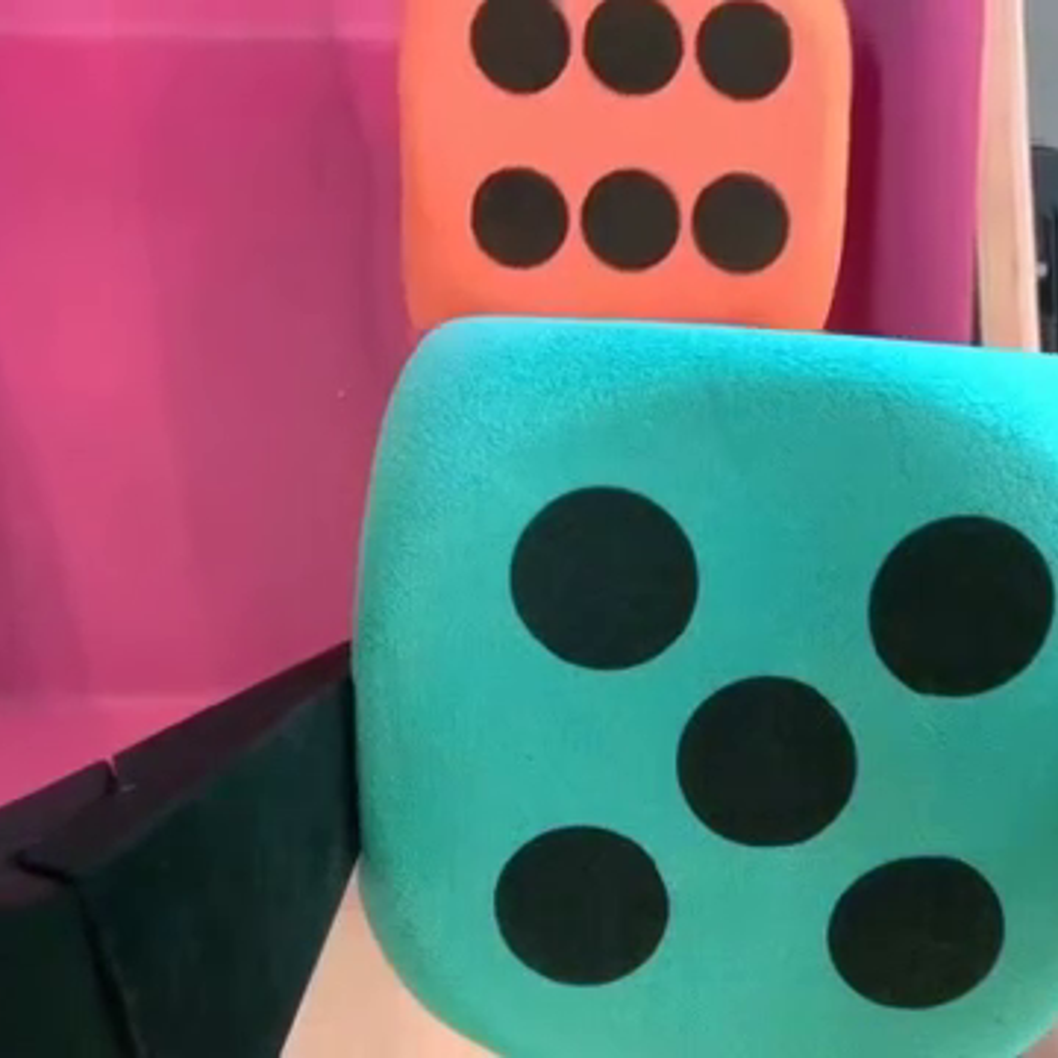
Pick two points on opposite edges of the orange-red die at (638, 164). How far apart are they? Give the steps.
Real size ≈ 7.5 cm
Endpoints: (404, 164), (844, 164)
Apparent size = 844 - 404 = 440 px
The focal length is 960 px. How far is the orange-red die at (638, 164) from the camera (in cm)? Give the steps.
Depth = focal length × real size / apparent size = 960 × 7.5 / 440 = 16.4 cm
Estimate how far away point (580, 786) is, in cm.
9.0
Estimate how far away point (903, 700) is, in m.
0.089
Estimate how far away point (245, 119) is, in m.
0.235
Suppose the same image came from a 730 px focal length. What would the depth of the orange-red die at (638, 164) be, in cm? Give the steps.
Depth = focal length × real size / apparent size = 730 × 7.5 / 440 = 12.4 cm
